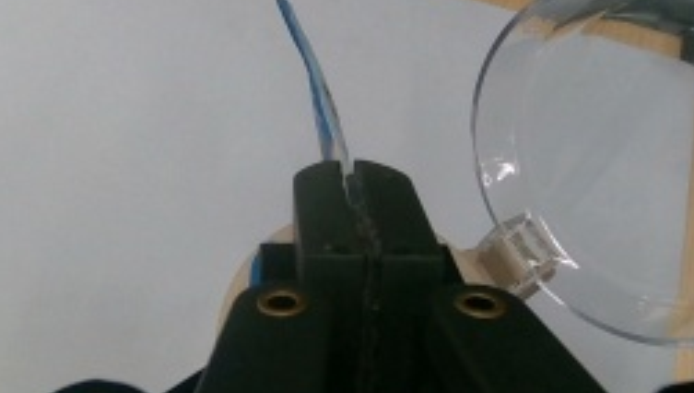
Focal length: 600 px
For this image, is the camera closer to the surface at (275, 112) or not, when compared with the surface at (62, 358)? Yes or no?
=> No.
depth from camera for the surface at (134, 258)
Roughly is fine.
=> 26 centimetres.
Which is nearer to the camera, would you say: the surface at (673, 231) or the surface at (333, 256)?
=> The surface at (333, 256).
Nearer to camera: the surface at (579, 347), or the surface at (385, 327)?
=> The surface at (385, 327).
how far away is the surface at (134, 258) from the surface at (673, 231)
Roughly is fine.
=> 25 centimetres.
